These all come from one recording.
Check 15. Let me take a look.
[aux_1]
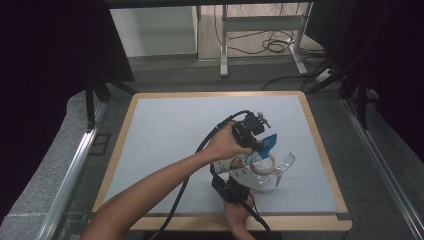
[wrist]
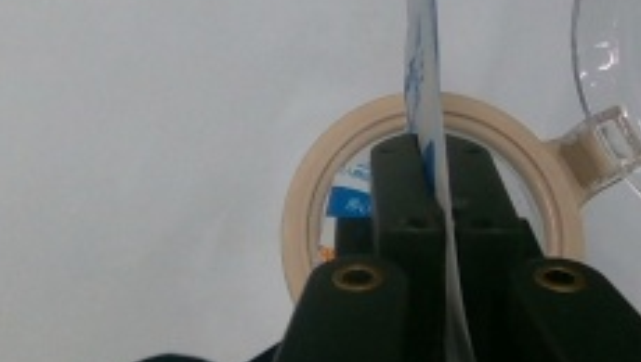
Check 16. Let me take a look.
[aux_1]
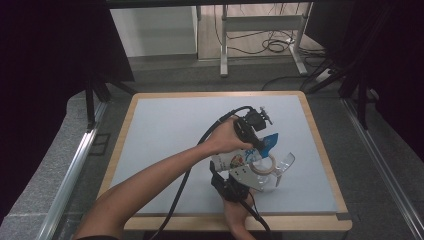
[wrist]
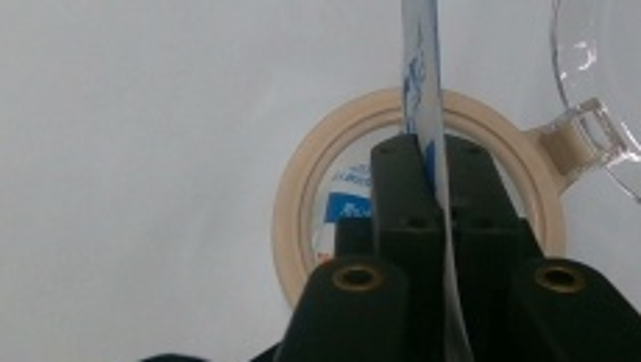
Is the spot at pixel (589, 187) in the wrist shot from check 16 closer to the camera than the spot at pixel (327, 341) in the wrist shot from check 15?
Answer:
no
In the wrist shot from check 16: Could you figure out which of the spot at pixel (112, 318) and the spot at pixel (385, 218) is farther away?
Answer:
spot at pixel (112, 318)
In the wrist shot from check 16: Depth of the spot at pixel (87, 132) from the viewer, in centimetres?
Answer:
25.4
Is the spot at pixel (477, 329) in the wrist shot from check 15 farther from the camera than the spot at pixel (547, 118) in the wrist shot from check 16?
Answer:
no
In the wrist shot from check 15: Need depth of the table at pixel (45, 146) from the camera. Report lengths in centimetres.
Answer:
25.6
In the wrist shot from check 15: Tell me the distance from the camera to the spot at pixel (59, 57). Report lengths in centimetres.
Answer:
26.6
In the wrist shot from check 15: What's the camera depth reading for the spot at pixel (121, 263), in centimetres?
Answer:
24.4
